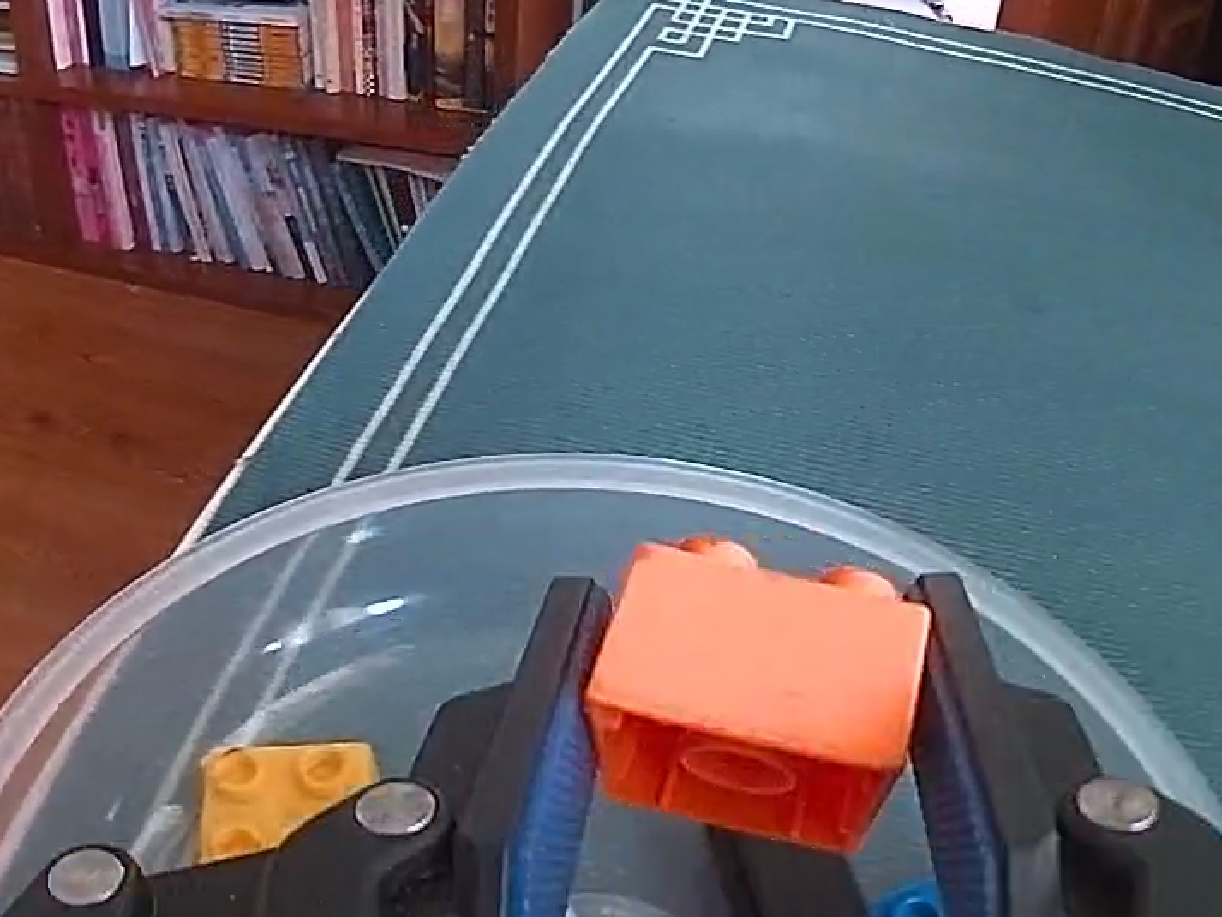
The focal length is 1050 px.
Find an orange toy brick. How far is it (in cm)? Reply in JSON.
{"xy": [748, 695], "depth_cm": 9.7}
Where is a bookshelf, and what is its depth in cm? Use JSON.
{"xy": [14, 122], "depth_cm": 134.4}
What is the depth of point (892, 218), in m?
0.382
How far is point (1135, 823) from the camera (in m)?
0.074
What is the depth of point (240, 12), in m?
1.236
